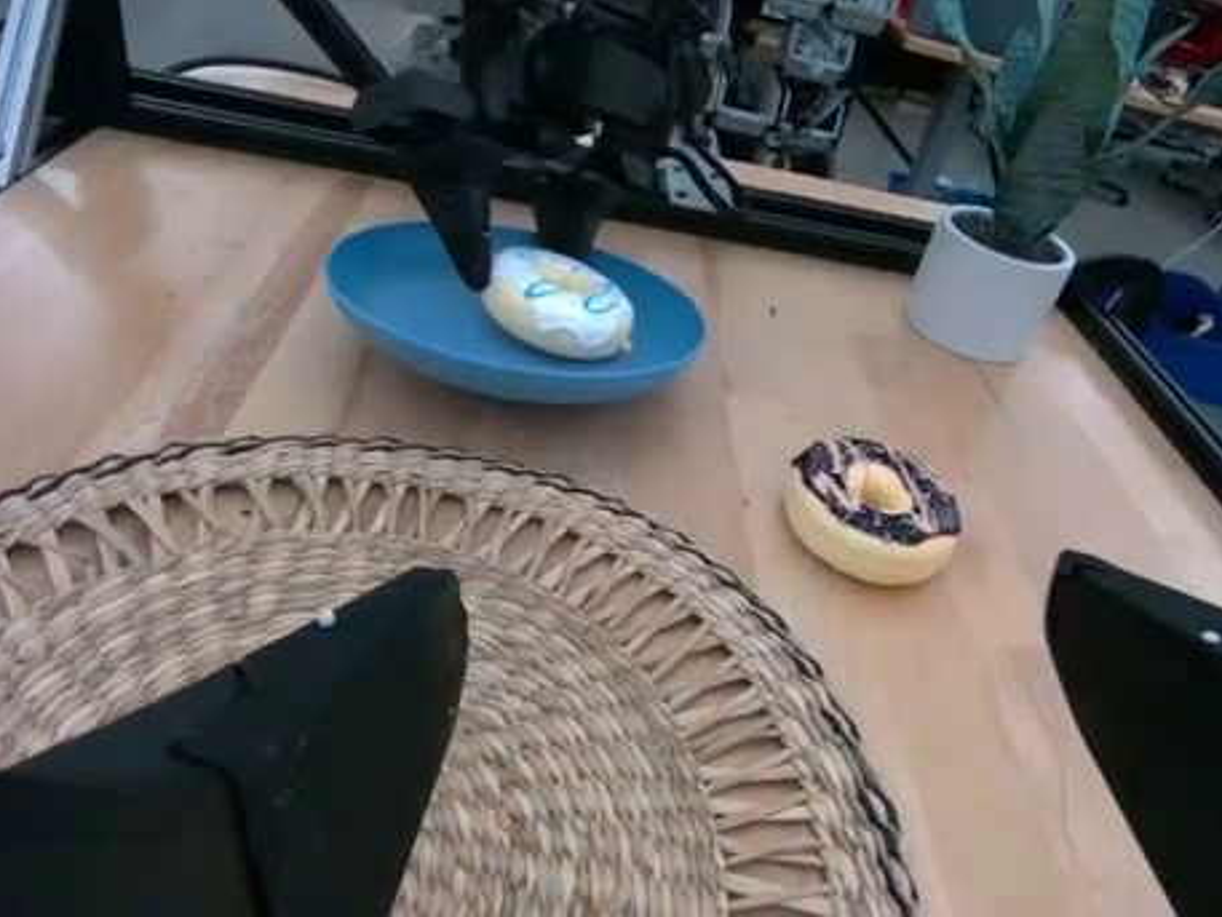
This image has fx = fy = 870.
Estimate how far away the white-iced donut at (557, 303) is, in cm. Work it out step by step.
Physical size ≈ 7.3 cm
Opposite edges: (491, 284), (632, 327)
Size in pixels = √((632 − 491)² + (327 − 284)²) = 147 px
Depth = focal length × physical size ÷ size in pixels = 870 × 7.3 ÷ 147 = 43.2 cm
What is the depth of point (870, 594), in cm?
37.7
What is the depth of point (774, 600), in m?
0.36
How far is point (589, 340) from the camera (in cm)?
42.0
